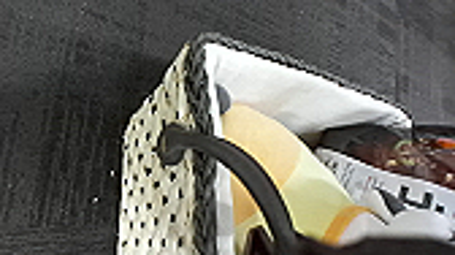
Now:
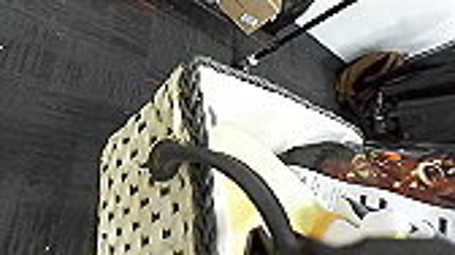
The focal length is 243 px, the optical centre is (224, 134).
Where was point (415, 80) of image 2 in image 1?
out of view
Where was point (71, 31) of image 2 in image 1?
out of view
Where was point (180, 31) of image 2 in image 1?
out of view
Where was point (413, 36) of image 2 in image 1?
out of view
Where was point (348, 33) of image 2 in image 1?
out of view
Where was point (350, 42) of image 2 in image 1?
out of view
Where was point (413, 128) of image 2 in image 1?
out of view
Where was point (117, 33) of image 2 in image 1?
out of view
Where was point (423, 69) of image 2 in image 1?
out of view
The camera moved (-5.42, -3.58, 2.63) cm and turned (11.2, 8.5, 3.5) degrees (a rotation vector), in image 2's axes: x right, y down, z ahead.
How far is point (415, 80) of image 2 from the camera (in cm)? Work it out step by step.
In image 1: out of view, so can't triangulate
Estimated depth ≈ 122.0 cm
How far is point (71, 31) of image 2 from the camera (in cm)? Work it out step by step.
In image 1: out of view, so can't triangulate
Estimated depth ≈ 68.9 cm
